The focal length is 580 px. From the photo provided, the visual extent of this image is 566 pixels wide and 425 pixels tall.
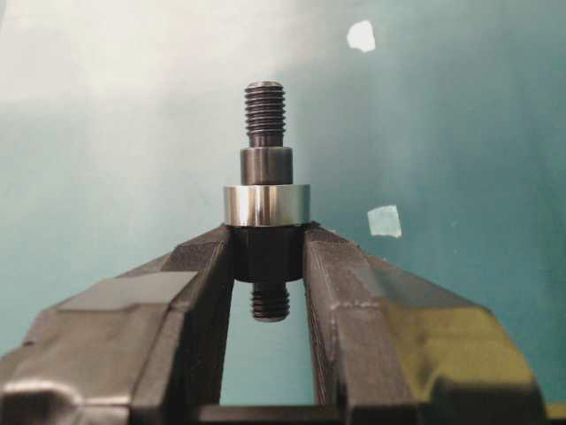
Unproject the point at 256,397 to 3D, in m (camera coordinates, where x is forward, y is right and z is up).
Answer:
(0.203, -0.008, -0.063)

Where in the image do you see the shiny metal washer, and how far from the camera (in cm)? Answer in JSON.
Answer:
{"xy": [266, 204], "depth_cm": 15.3}

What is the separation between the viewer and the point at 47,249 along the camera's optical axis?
0.237 meters

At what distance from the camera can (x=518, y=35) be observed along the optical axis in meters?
0.245

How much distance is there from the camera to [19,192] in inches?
9.78

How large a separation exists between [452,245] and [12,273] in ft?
0.575

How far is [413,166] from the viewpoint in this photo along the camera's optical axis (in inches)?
9.02

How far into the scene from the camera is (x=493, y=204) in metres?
0.219

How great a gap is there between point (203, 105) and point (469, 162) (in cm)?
11.4

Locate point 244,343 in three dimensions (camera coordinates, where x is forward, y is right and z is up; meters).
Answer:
(0.211, -0.013, -0.045)

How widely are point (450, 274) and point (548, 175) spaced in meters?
0.056

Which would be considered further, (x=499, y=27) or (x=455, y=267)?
(x=499, y=27)

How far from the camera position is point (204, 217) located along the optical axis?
0.233 m

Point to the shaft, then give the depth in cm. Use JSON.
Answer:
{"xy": [266, 116], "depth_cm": 15.6}

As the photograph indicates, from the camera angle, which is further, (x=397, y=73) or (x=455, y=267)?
(x=397, y=73)

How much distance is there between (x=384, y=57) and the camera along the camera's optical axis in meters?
0.250

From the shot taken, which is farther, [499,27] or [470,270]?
[499,27]

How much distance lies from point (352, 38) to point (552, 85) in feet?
0.281

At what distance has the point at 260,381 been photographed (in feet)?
0.674
